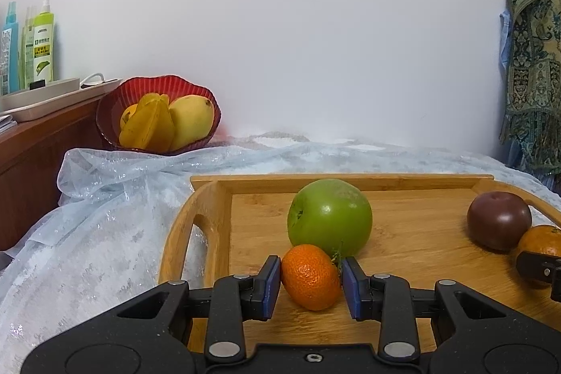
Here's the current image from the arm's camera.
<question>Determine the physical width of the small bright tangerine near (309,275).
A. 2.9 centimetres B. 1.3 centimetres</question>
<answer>A. 2.9 centimetres</answer>
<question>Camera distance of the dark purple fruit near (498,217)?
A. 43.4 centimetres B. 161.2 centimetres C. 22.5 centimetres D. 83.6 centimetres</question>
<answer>C. 22.5 centimetres</answer>
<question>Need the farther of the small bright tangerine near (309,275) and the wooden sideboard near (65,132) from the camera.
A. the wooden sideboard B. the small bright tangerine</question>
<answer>A. the wooden sideboard</answer>
